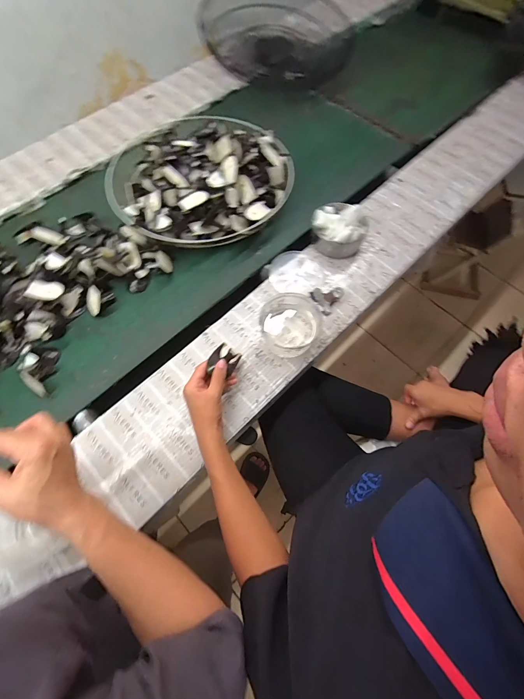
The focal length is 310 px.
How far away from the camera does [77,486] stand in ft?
1.086

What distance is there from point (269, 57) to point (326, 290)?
3.133ft

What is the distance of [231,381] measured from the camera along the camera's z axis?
1.871ft

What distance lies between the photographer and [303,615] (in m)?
0.228

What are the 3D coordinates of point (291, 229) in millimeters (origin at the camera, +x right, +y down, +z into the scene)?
(76, -306, 793)

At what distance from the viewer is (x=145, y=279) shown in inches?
27.89

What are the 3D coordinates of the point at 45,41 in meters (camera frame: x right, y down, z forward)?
(-1.029, -1.463, 1.474)

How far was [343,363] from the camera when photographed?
4.991 feet

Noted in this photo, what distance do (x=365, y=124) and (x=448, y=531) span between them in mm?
1104

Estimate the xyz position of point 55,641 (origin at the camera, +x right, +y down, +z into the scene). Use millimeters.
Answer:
(-171, 241, 257)

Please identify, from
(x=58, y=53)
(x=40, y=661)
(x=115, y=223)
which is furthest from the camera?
(x=58, y=53)

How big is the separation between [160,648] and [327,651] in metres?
0.166

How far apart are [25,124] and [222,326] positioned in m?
2.009

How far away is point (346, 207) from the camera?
718 mm

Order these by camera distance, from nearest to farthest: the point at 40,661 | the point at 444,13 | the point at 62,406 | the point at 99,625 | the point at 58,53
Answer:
the point at 40,661 → the point at 99,625 → the point at 62,406 → the point at 444,13 → the point at 58,53

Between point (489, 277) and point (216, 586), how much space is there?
82.88 inches

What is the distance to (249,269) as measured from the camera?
73.9 cm

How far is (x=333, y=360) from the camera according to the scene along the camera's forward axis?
60.03 inches

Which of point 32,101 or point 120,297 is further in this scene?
point 32,101

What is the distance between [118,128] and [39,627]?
1.123 m

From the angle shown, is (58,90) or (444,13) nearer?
(444,13)

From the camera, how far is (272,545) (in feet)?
1.385

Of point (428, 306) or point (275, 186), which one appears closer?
point (275, 186)
